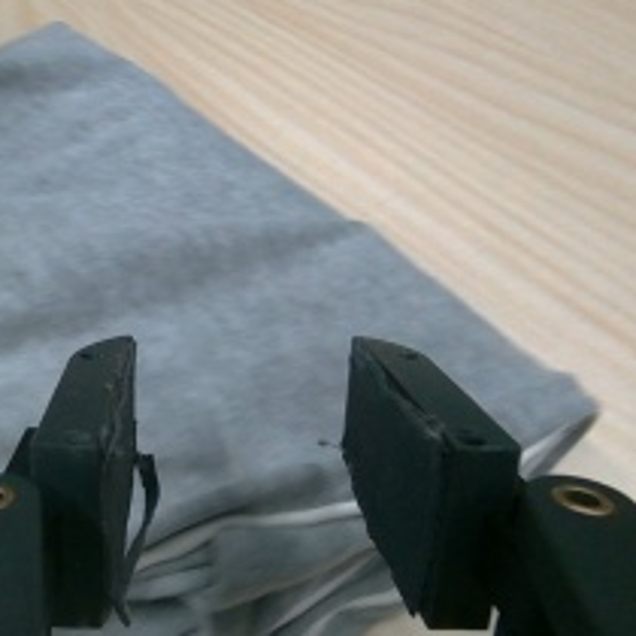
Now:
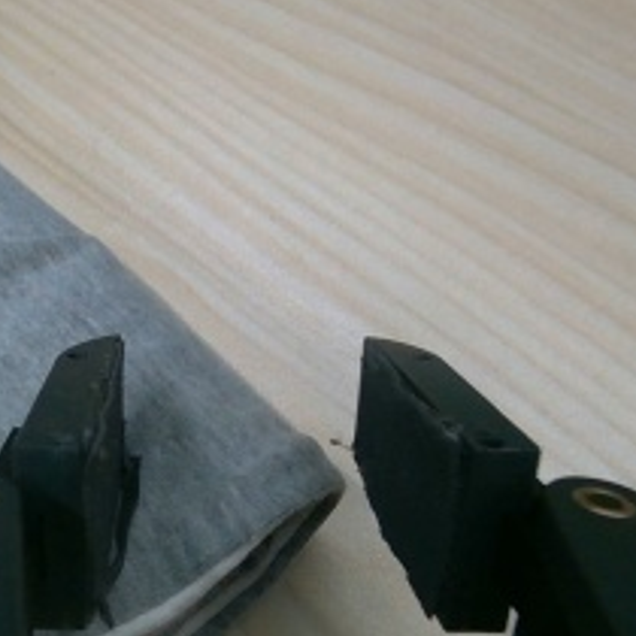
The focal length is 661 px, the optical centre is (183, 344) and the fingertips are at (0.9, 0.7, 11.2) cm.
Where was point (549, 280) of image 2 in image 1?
out of view
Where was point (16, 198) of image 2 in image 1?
[302, 193]
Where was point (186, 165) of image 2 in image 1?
[411, 183]
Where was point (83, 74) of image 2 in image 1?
[320, 110]
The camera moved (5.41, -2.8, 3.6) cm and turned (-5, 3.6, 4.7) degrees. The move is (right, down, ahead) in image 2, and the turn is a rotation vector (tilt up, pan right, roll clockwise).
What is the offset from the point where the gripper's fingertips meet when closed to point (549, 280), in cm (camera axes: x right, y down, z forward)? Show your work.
Same point in image 1: out of view, so can't triangulate
Estimated depth ~ 15.1 cm
Right of the camera = (x - centre x) * depth / focal length = (549 - 183) * 15.1 / 661 = 8.4 cm
Down from the camera = (y - centre y) * depth / focal length = (280 - 344) * 15.1 / 661 = -1.5 cm
From the fingertips = (right, down, depth) - fingertips = (8.4, -1.5, 15.1) - (0.9, 0.7, 11.2) = (7.5, -2.2, 3.9) cm
Would closing now pinch that exact spot? no
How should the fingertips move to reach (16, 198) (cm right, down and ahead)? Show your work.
Same point in image 1: (302, 193)
Lens distortion: small
Without the rotation = (302, 193) rotated by (5, -3.6, -4.7) degrees = (247, 125)
Shift in x = 247 - 16 = 231 px
Pixels from centre = 247 - 183 = 64 px
Depth = (focal length * move right - pixels from centre * move ahead) / shift = (661 * 5.41 - 64 * 3.6) / 231 = (3576.01 - 230.4) / 231 = 3345.61 / 231 = 14.5 cm
Right of the camera = (x - centre x) * depth / focal length = (16 - 183) * 14.5 / 661 = -3.7 cm
Down from the camera = (y - centre y) * depth / focal length = (198 - 344) * 14.5 / 661 = -3.2 cm
From the fingertips = (right, down, depth) - fingertips = (-3.7, -3.2, 14.5) - (0.9, 0.7, 11.2) = (-4.6, -3.9, 3.3) cm
Would closing now pinch that exact spot? no
